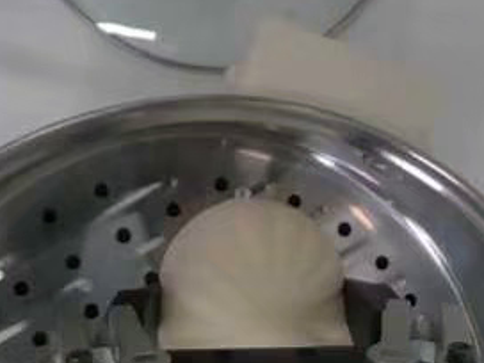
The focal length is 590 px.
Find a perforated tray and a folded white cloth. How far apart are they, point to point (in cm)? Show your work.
Perforated tray: at (22, 314), depth ≈ 25.4 cm
Folded white cloth: at (335, 73), depth ≈ 23.2 cm
Gap in the image plane ≈ 16.6 cm
Depth gap = 25.4 - 23.2 = 2.2 cm
Straight-line distance = √(gap in the image plane² + depth gap²) = √(16.6² + 2.2²) = 16.7 cm
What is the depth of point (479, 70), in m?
0.453
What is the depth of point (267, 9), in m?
0.429
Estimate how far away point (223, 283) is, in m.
0.229
